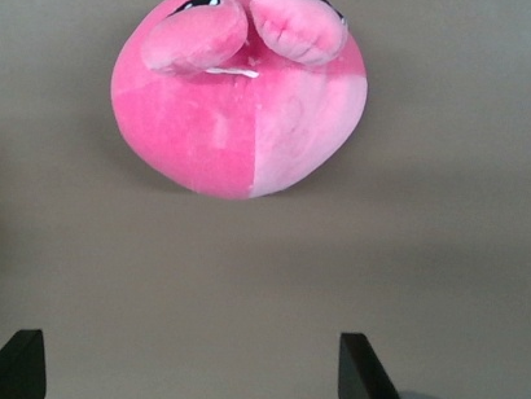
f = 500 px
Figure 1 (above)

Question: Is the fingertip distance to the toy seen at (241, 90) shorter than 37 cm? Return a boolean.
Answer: True

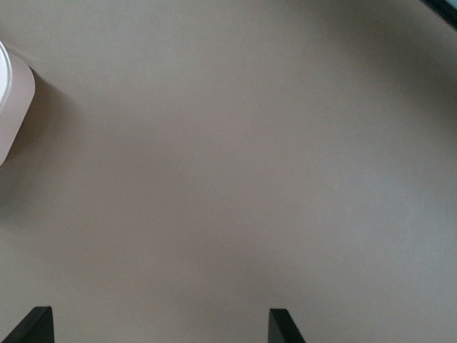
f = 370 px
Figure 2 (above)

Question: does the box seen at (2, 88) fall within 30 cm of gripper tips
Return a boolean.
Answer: False

